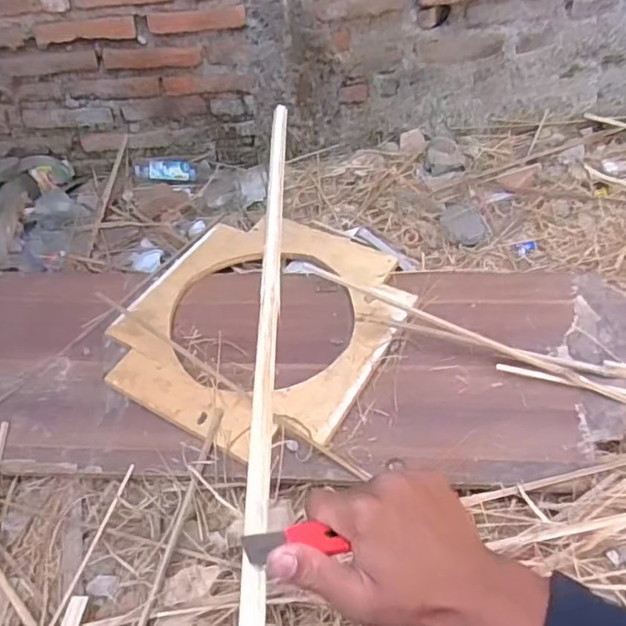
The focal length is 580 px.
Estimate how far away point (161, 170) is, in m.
1.40
